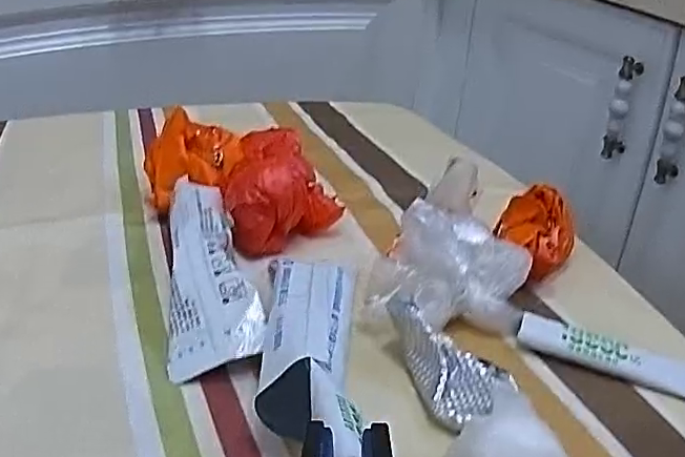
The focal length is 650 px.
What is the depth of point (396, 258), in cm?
28.7
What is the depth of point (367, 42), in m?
0.858
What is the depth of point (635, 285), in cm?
70.1
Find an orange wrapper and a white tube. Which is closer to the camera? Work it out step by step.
Orange wrapper: at (536, 220), depth ≈ 32.1 cm
White tube: at (554, 338), depth ≈ 27.0 cm
Comparison: 27.0 < 32.1
Answer: white tube
